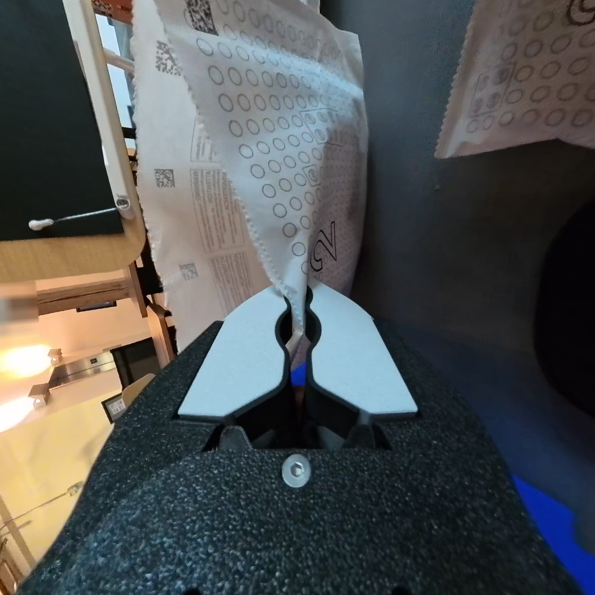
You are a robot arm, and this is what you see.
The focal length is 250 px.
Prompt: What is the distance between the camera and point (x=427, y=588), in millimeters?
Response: The depth is 37 mm.

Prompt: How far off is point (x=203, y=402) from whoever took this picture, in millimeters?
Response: 67 mm or so.

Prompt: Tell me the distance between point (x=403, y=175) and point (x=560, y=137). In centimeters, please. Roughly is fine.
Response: About 8 cm apart.

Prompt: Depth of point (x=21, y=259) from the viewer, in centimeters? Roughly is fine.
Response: It's about 27 cm away.

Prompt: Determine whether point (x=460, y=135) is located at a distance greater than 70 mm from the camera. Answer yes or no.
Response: yes

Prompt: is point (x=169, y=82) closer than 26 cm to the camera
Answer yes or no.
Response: yes

